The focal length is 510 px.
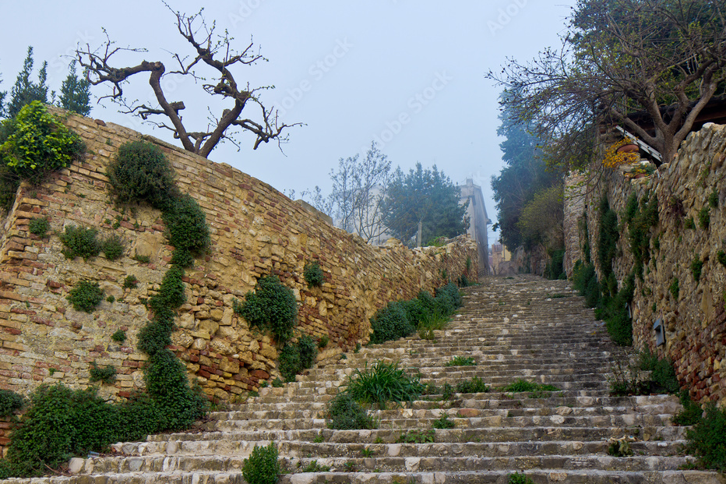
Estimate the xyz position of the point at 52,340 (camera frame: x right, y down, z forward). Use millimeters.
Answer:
(-3832, 1211, 6211)

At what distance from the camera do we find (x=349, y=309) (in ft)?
34.6

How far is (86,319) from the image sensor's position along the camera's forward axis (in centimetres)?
655

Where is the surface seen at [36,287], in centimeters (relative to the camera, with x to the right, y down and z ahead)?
(-410, 58, 630)

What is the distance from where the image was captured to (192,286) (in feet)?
25.0

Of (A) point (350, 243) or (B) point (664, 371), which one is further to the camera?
(A) point (350, 243)

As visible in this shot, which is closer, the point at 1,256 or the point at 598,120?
the point at 1,256

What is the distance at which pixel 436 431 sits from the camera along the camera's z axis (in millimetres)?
5809

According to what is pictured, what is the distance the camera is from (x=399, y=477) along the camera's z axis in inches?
192

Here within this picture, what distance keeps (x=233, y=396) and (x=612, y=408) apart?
16.9ft

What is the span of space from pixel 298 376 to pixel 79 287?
3.77 metres

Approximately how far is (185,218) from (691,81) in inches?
354

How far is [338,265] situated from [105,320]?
4.93 metres

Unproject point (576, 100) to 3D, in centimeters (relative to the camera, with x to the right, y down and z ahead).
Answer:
(394, -261, 945)

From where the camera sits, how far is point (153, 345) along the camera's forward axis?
690 cm

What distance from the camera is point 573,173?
14.9m

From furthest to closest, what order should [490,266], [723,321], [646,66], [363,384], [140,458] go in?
[490,266] > [646,66] > [363,384] > [140,458] > [723,321]

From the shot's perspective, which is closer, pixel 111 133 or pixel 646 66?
pixel 111 133

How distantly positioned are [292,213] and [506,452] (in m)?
5.98

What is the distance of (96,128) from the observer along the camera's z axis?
7.38m

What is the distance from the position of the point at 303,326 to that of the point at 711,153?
21.4 feet

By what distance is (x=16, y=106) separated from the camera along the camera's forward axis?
13124 mm

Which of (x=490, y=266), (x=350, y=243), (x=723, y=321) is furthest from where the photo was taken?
(x=490, y=266)
